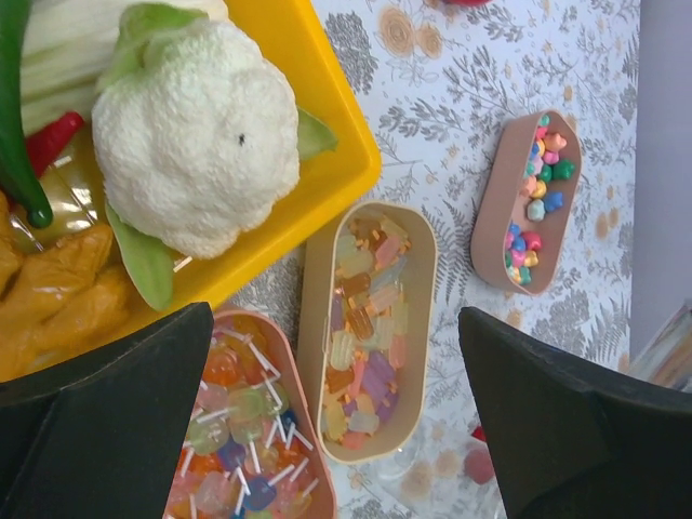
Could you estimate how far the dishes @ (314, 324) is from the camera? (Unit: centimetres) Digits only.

29.3

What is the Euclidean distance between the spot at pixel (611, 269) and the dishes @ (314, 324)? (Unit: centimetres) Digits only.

54.0

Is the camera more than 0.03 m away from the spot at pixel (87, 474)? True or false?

true

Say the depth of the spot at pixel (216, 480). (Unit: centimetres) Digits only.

26.6

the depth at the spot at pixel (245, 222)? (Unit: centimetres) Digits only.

22.1

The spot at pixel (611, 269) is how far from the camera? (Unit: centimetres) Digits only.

62.5

